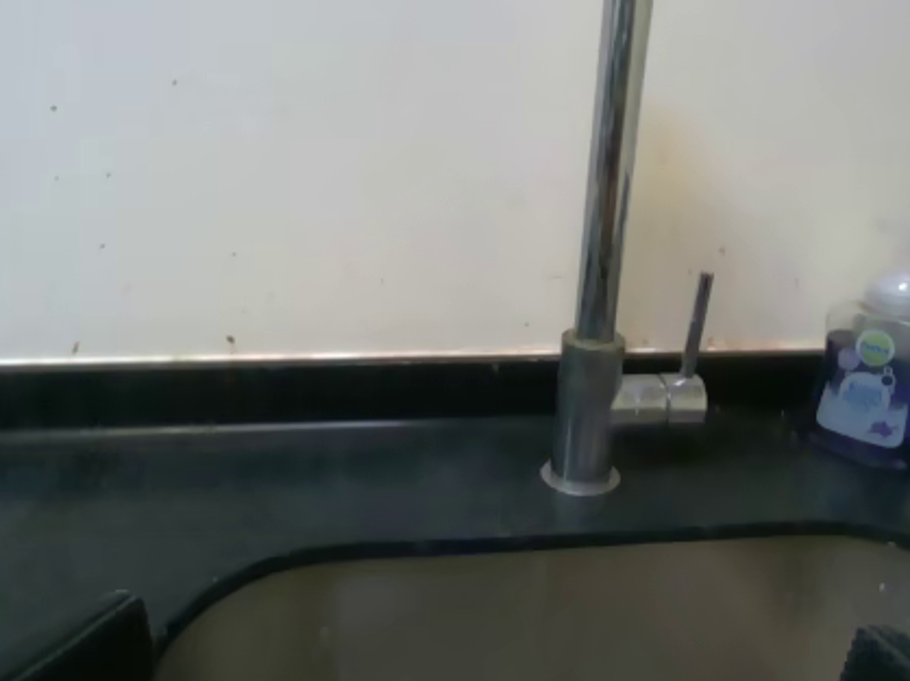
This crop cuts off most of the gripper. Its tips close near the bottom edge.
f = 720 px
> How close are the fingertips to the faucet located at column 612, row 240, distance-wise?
31.7 cm
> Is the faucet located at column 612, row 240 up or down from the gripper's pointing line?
down
